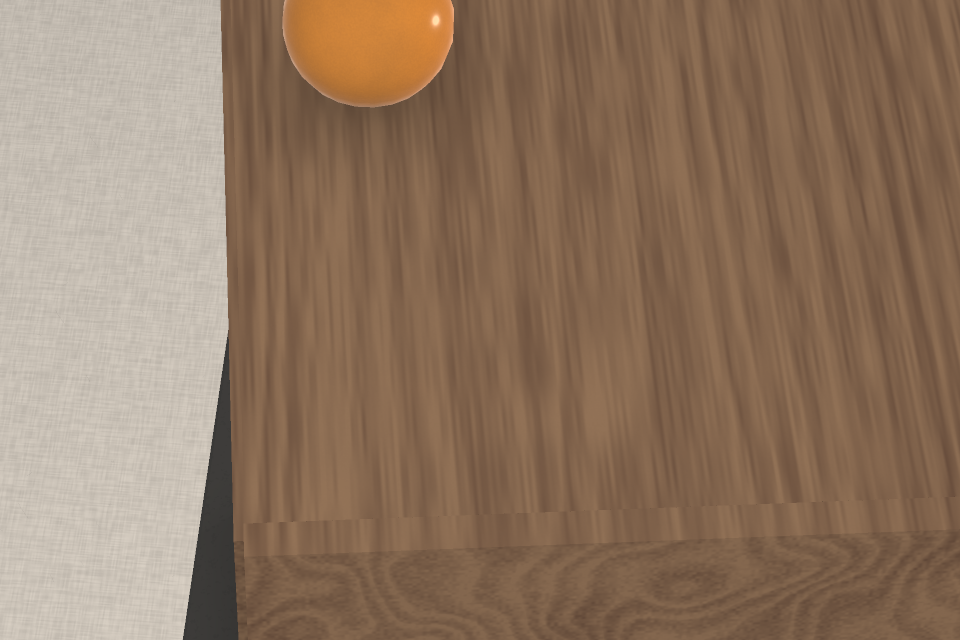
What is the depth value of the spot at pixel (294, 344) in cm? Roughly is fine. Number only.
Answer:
112
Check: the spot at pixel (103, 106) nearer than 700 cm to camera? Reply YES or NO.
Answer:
YES.
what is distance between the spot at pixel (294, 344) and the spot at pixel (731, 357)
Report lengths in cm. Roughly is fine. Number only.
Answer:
16
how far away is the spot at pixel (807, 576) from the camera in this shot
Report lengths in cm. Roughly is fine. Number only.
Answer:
109
